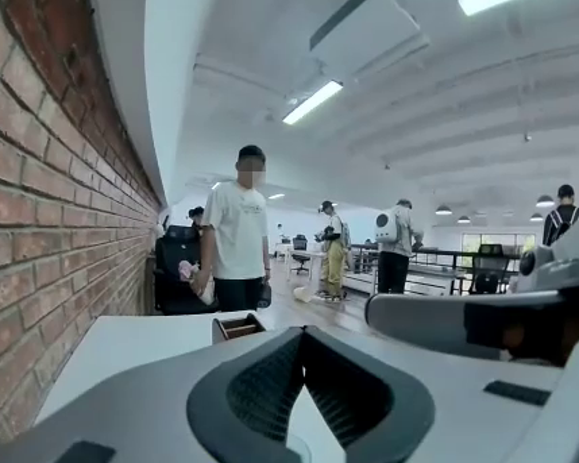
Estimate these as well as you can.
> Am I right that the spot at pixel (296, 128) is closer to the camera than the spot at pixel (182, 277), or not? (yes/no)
no
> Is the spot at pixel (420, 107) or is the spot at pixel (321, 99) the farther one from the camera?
the spot at pixel (420, 107)
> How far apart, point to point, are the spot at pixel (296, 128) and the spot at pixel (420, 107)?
approx. 221 centimetres
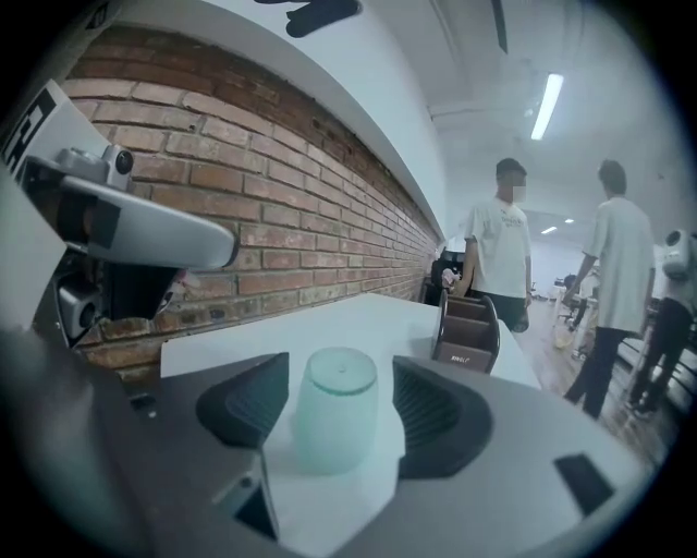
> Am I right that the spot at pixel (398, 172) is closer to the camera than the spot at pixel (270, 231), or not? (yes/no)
no
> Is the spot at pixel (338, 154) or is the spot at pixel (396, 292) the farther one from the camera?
the spot at pixel (396, 292)
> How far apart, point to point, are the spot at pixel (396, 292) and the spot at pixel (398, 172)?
approx. 79 centimetres
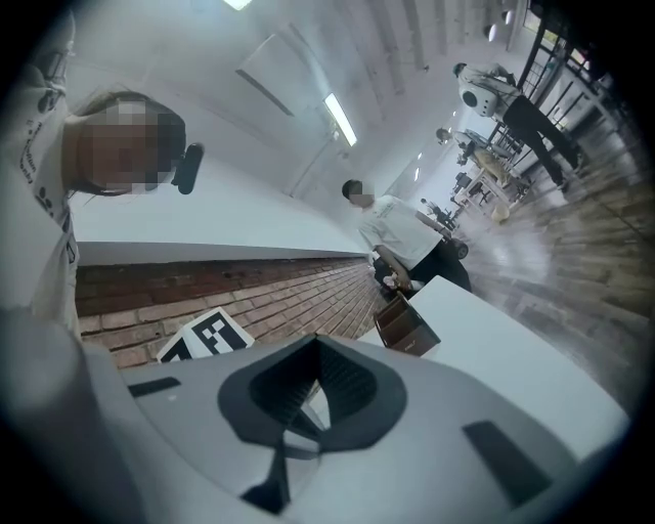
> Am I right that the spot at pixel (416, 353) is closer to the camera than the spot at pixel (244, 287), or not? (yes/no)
yes
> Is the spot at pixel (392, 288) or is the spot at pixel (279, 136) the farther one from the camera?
the spot at pixel (279, 136)
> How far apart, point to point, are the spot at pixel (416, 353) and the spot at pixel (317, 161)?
approx. 271 centimetres
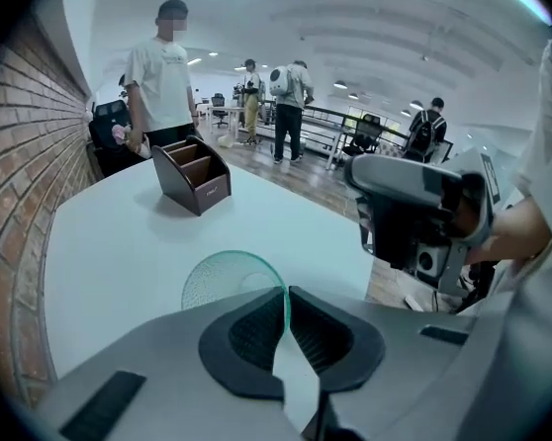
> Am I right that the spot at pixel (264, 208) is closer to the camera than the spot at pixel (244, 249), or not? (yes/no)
no
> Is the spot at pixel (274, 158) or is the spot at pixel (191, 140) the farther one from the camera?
the spot at pixel (274, 158)
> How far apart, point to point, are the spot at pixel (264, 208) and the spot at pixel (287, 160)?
approx. 260 centimetres
